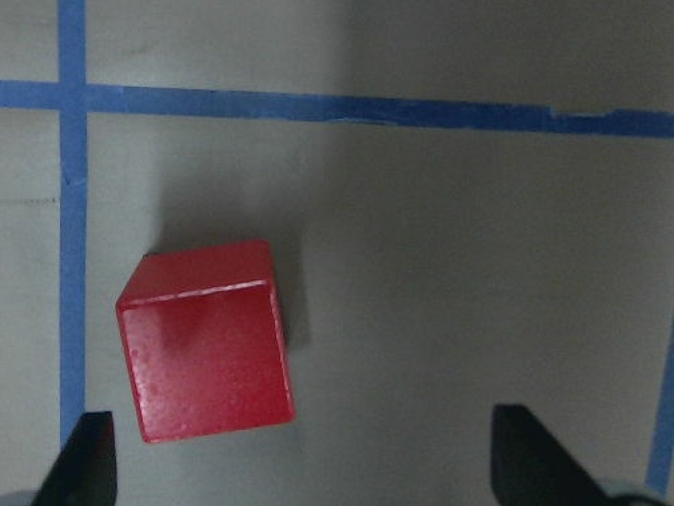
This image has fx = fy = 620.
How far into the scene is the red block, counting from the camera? about 19 cm
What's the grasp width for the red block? about 5 cm
